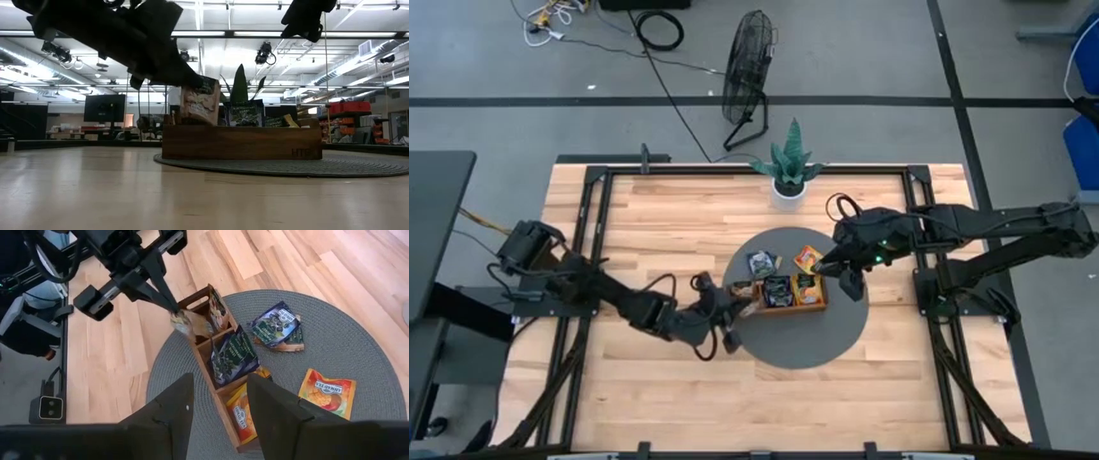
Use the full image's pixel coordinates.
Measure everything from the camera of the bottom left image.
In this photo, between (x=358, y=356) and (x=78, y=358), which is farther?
(x=78, y=358)

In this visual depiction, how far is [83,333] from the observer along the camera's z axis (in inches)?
19.03

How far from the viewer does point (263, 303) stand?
36.9cm

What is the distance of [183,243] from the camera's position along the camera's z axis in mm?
320

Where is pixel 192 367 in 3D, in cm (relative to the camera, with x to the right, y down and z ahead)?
(-1.7, 3.8, 36.3)

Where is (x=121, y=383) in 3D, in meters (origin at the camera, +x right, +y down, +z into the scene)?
(-0.156, 0.072, 0.398)

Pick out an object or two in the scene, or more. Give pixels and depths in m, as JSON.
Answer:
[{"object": "round grey mat", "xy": [358, 351], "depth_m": 0.294}, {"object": "dark blue sachet", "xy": [275, 323], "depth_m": 0.334}, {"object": "orange-yellow sachet", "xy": [243, 412], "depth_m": 0.273}]

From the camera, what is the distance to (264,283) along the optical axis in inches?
15.20

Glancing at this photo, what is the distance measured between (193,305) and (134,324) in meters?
0.148

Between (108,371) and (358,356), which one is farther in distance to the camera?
(108,371)

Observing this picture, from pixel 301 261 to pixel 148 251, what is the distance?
0.913ft

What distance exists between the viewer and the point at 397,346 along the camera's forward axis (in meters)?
0.284

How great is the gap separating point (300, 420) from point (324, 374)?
0.915ft

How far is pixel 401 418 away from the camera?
0.252 m

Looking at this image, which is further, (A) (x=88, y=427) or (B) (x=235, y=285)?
(B) (x=235, y=285)

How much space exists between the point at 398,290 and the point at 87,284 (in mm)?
655

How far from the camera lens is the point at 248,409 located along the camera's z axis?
26.9cm

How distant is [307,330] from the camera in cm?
32.8
